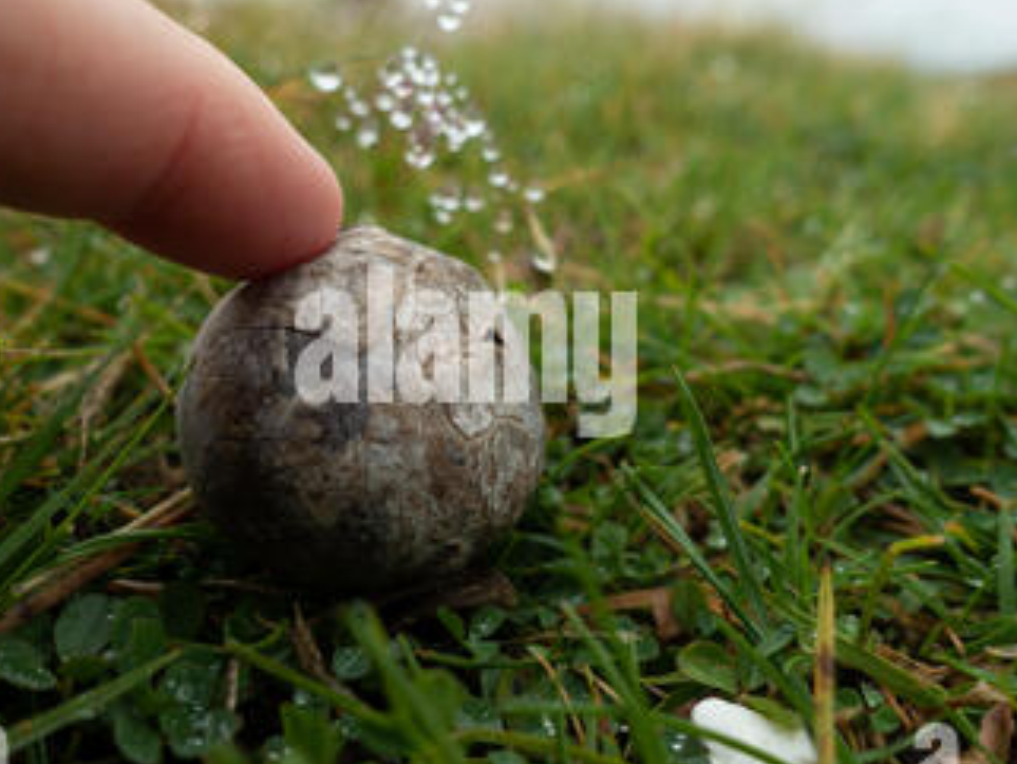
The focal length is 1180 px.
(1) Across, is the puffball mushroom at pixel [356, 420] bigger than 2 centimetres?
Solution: yes
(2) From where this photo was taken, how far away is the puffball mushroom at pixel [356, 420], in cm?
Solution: about 11 centimetres
